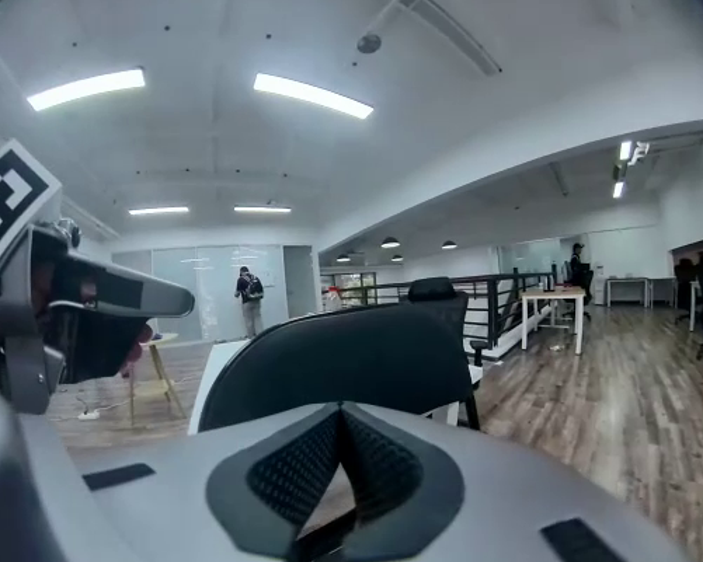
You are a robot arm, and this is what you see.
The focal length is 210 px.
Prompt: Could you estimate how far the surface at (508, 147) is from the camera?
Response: 1927mm

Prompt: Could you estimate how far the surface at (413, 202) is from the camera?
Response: 3270mm

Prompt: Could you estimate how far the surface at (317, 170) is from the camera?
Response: 4504mm

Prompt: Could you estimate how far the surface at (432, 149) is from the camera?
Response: 2798mm

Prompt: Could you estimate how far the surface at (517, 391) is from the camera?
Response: 1444mm

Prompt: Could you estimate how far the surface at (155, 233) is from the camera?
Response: 3997mm

